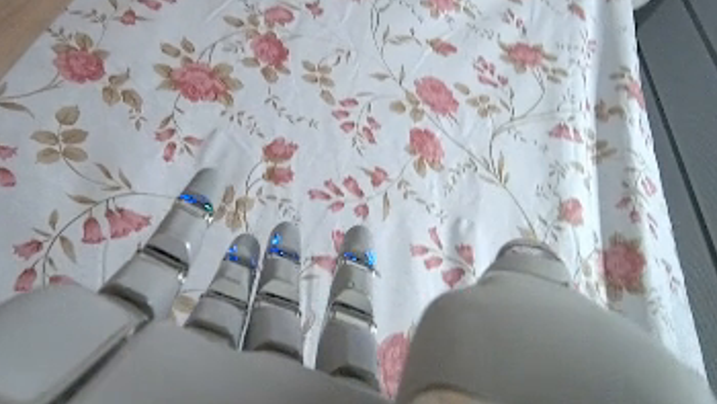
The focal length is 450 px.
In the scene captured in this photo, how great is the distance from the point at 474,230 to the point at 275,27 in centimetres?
35.0

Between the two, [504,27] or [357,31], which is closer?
[357,31]

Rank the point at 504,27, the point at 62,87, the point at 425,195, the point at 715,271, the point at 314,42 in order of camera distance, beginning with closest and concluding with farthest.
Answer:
1. the point at 62,87
2. the point at 425,195
3. the point at 314,42
4. the point at 504,27
5. the point at 715,271

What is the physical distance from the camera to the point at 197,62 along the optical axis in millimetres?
525

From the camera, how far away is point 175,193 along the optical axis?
416mm

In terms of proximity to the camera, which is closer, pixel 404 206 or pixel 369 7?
pixel 404 206

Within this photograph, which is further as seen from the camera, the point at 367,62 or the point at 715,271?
the point at 715,271

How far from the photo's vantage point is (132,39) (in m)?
0.505

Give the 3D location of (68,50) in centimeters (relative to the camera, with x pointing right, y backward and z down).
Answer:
(-31.2, -46.0, -15.1)

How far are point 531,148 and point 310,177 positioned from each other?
0.336 m

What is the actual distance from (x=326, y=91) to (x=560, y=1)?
58.2 centimetres

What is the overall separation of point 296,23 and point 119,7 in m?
0.225

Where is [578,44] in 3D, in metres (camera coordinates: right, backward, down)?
(0.363, -0.866, -0.242)

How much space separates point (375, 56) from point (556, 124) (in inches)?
11.01

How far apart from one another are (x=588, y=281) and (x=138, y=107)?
54.0 cm

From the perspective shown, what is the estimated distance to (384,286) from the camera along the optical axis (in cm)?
45.3

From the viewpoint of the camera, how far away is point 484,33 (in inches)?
31.19

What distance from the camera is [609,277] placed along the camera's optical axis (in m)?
0.609

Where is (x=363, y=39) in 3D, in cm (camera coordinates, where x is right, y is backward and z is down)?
(0.1, -66.9, -20.8)

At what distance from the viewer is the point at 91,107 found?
0.432 metres

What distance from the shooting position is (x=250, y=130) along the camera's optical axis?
499mm

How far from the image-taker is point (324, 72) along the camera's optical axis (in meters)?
0.599

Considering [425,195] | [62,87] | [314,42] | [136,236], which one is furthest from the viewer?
[314,42]
